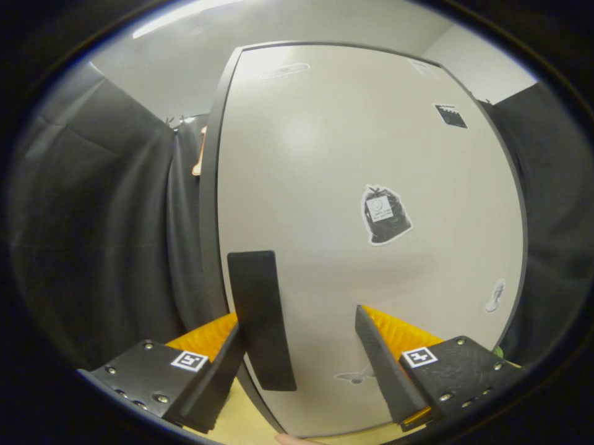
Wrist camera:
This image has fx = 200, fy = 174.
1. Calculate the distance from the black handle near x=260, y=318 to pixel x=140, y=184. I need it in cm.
82.8 cm
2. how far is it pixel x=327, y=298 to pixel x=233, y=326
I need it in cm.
7.1 cm
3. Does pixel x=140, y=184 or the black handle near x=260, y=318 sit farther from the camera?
pixel x=140, y=184
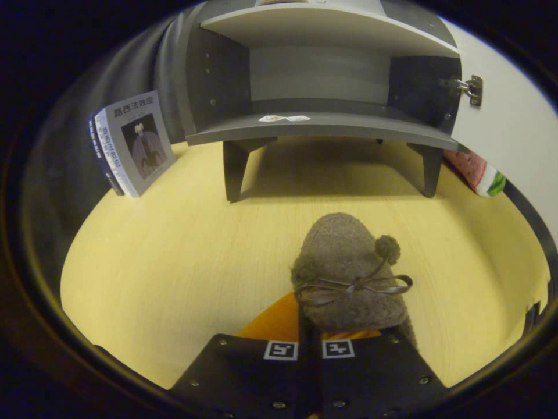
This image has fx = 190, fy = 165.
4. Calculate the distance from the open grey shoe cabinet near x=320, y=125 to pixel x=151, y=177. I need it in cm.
40.6 cm
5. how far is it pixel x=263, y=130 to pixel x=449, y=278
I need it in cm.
30.2 cm
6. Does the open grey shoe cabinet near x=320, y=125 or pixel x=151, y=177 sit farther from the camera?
pixel x=151, y=177
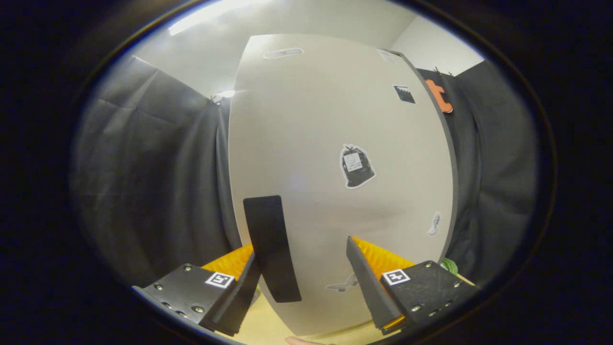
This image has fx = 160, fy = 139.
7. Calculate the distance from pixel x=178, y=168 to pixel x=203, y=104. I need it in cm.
53.3 cm
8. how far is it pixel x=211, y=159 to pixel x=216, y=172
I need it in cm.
9.4 cm
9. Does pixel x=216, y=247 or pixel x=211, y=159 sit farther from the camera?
pixel x=211, y=159
